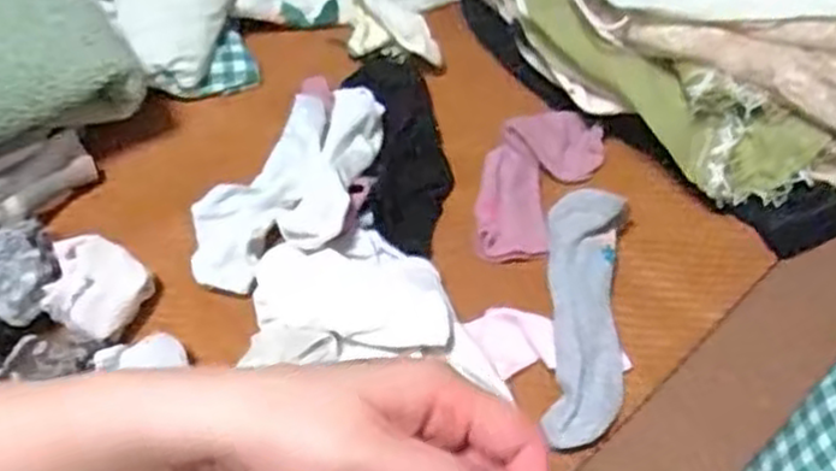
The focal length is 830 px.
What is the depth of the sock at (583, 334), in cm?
58.0
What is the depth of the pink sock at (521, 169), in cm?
65.8
